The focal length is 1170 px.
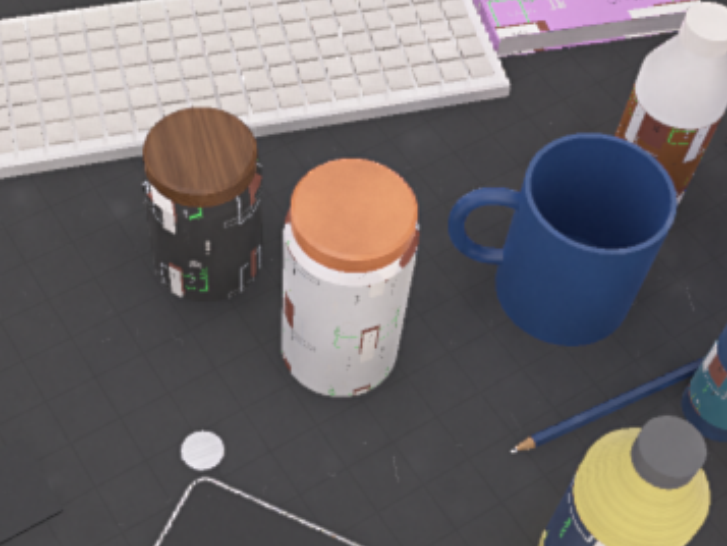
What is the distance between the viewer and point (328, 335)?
0.614m

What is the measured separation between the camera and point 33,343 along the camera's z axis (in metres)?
0.680

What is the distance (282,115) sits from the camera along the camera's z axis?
2.542 ft

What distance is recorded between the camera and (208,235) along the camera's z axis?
0.643 metres

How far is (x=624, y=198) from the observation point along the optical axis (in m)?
0.701

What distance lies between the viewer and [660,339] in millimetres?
714
